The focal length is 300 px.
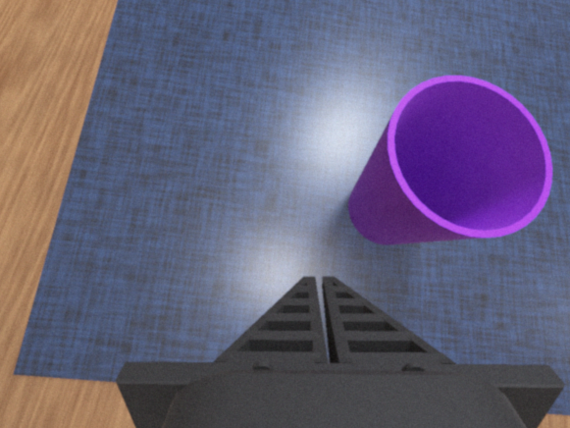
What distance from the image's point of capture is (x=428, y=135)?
17.8 centimetres

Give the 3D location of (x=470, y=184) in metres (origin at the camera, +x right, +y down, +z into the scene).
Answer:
(0.107, -0.017, 0.175)

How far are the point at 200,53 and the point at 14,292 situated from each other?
0.672 ft

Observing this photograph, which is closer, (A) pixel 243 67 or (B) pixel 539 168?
(B) pixel 539 168

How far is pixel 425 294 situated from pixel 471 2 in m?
0.266

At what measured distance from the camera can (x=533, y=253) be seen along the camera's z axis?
0.734 ft

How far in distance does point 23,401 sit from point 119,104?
0.637ft

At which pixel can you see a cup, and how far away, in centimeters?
[452, 167], 18.4 centimeters

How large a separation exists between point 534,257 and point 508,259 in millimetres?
21

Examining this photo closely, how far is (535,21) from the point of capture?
28.4 centimetres

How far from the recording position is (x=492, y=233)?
0.124 meters

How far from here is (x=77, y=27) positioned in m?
0.235

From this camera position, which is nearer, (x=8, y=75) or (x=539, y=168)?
(x=539, y=168)

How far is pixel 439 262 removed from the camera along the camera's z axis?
0.703 ft

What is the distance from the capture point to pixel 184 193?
0.208 meters

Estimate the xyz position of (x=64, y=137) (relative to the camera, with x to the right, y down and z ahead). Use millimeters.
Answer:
(-151, -52, 211)

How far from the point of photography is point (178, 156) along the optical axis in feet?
0.705
